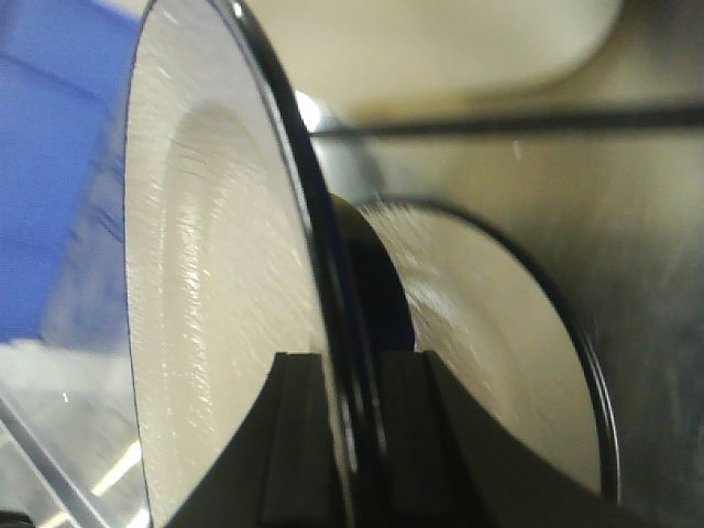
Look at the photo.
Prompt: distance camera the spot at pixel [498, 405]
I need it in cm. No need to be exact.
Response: Roughly 26 centimeters from the viewpoint.

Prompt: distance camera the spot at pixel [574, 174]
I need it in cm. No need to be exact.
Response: Roughly 28 centimeters from the viewpoint.

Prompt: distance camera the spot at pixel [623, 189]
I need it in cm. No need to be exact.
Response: Roughly 27 centimeters from the viewpoint.

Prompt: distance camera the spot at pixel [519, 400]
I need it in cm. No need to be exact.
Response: Roughly 26 centimeters from the viewpoint.

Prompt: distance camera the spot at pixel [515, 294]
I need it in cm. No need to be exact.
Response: Roughly 25 centimeters from the viewpoint.

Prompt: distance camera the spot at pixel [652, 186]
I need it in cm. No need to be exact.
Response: Roughly 26 centimeters from the viewpoint.

